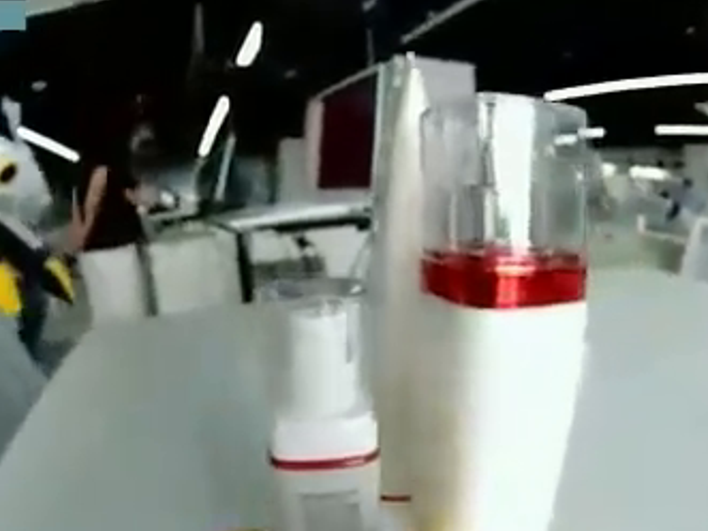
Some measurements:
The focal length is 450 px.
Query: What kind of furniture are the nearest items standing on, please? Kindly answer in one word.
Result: Table
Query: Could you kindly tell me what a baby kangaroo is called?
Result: A joey.
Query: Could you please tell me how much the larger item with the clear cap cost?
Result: Sorry, I can't tell its price.
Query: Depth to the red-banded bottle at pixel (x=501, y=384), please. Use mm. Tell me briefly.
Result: Somewhere near 99 mm.
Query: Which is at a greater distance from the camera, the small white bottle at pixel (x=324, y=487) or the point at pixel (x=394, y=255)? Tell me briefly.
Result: The point at pixel (x=394, y=255) is farther.
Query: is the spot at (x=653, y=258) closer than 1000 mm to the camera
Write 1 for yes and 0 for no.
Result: 0
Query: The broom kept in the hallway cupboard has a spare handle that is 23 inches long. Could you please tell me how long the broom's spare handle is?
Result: The spare handle is 23 inches long.
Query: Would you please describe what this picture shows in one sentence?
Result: Two white bottles with clear caps and red bands stand on a pale table in a large indoor space, with a person and some furniture blurred in the background.
